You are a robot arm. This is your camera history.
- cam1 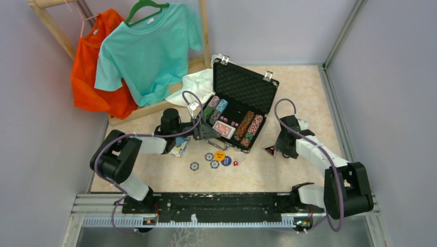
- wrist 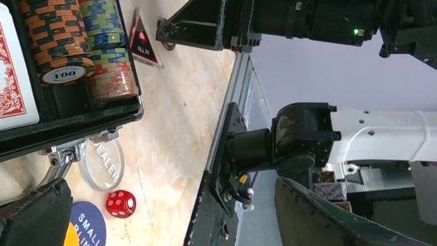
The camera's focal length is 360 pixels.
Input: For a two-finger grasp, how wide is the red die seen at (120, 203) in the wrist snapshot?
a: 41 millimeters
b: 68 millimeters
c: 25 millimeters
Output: c
